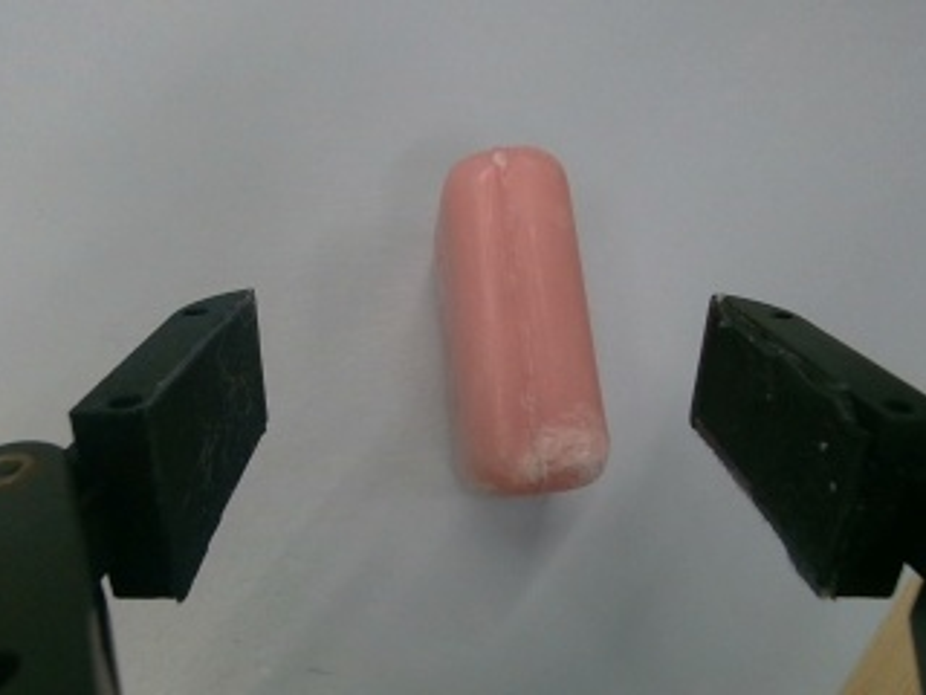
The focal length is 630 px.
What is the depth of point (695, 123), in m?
0.206
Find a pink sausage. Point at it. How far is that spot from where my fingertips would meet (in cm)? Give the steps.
Where the fingertips would meet: pixel (467, 320), depth ≈ 10.8 cm
Pink sausage: pixel (516, 322), depth ≈ 13.4 cm
Ahead = object depth - fingertip depth = 13.4 - 10.8 = 2.6 cm
Right of the fingertips ≈ 1.2 cm
Down from the fingertips ≈ -0.1 cm
Total distance = sqrt(ahead^2 + right^2 + down^2) = sqrt(2.6^2 + 1.2^2 + (-0.1)^2) = 2.9 cm
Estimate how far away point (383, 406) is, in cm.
18.1
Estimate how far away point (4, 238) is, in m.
0.188
